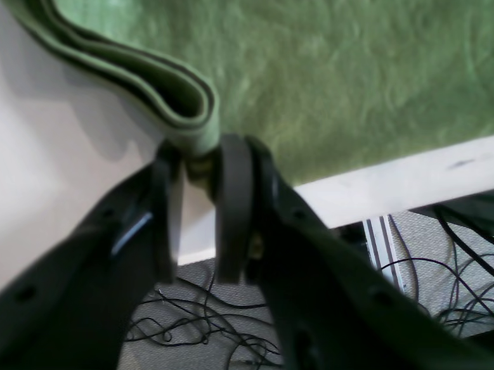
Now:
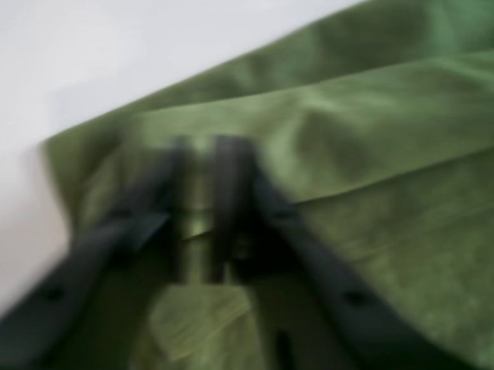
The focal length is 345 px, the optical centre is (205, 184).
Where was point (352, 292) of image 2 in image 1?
on the gripper
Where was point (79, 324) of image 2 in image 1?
on the gripper
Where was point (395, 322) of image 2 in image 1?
on the gripper
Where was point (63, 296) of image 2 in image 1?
on the gripper
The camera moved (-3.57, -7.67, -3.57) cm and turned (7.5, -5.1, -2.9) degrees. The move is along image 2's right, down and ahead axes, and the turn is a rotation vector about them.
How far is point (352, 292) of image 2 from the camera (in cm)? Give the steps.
In image 1: it moves with the camera, so can't triangulate
Depth by eye ≈ 6.3 cm
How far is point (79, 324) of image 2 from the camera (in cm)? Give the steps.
In image 1: it moves with the camera, so can't triangulate
Depth by eye ≈ 5.7 cm
